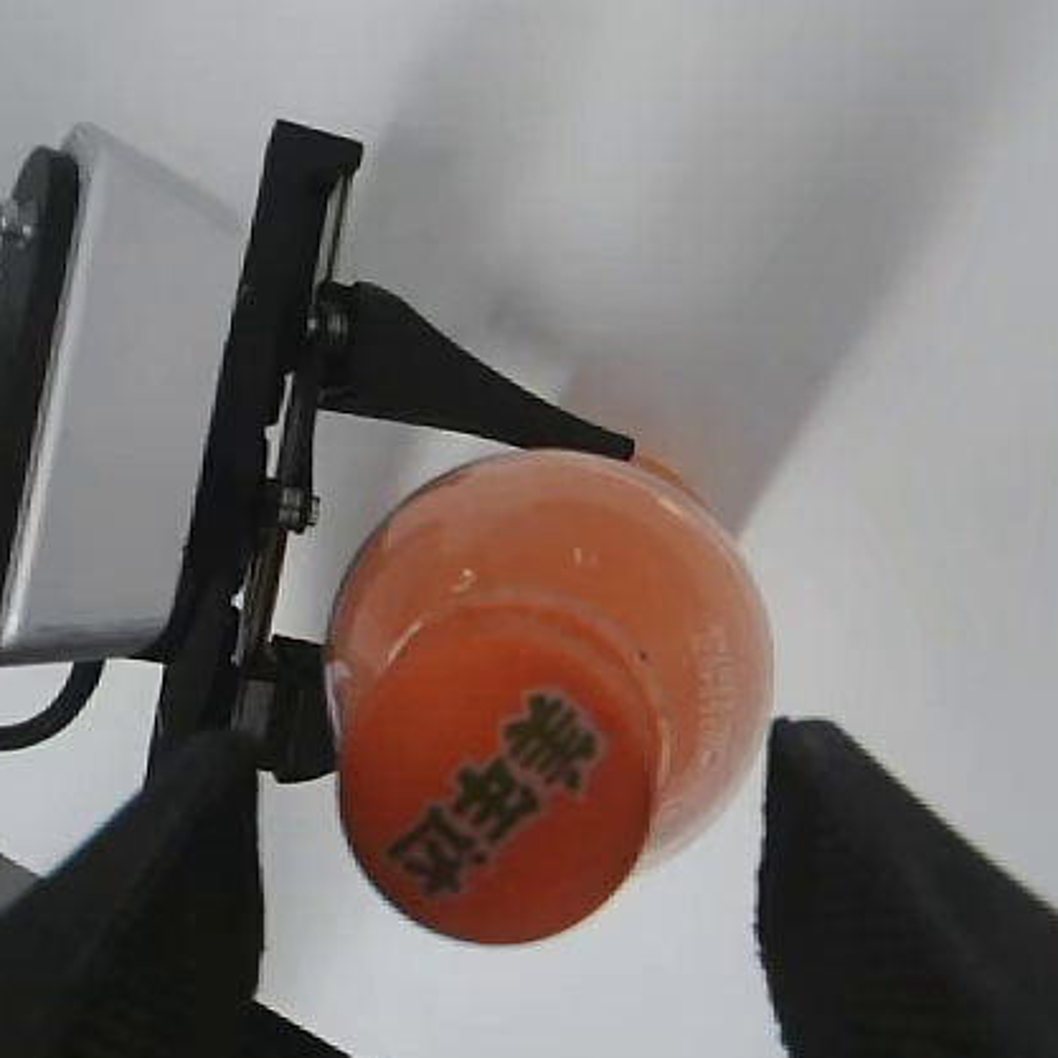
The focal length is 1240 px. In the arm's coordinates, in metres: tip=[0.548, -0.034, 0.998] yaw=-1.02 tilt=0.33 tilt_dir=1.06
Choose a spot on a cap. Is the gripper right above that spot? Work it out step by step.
Cap: pixel (516, 785)
Going straight down, the gripper lands at: (514, 824)
Offset right in the image ≈ 0.001 m
Offset up in the image ≈ 0.008 m
Image right, in the arm's axes = (cos(yaw), sin(yaw)) = (cos(-1.02), sin(-1.02)) = (0.523, -0.852)
Image up, in the arm's axes = (-sin(yaw), cos(yaw)) = (0.852, 0.523)
Move = offset right × image right + offset up × image up = 0.001 × (0.523, -0.852) + 0.008 × (0.852, 0.523) = (0.007, 0.003) m
Goal = tip + move = (0.548, -0.034) + (0.007, 0.003) = (0.555, -0.031) m
Length of the move = √(0.007² + 0.003²) = 0.008 m
Lined up (within 0.02 m)? 0.008 < 0.02, so yes
